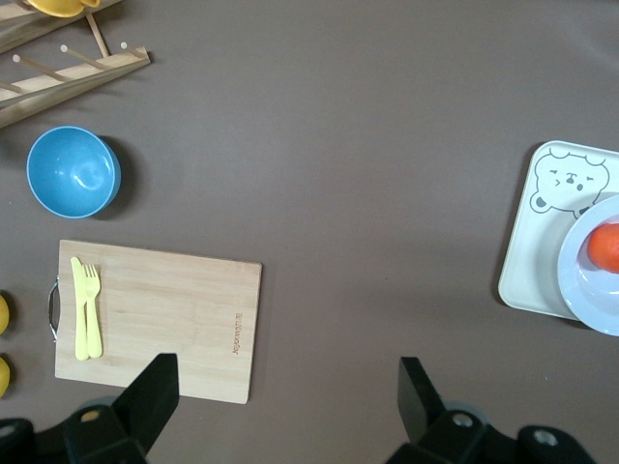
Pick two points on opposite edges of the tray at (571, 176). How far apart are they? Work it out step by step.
True size ~ 26.8 cm
Edge pixels: (539, 312), (582, 146)
Apparent size = sqrt((582 - 539)**2 + (312 - 146)**2) = 171 px
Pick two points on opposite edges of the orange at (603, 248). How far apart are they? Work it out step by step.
True size ~ 6.4 cm
Edge pixels: (603, 225), (603, 268)
Apparent size = 268 - 225 = 43 px
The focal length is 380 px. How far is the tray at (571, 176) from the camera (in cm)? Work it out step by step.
Distance = focal length * true size / apparent size = 380 * 26.8 / 171 = 59.6 cm
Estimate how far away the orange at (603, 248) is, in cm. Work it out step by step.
Distance = focal length * true size / apparent size = 380 * 6.4 / 43 = 56.6 cm
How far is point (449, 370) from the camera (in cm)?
61.8
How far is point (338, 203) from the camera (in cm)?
59.5
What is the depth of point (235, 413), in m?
0.636
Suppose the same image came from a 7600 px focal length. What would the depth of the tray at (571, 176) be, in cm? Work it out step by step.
Distance = focal length * true size / apparent size = 7600 * 26.8 / 171 = 1191.1 cm
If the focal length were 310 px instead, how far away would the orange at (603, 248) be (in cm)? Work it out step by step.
Distance = focal length * true size / apparent size = 310 * 6.4 / 43 = 46.1 cm
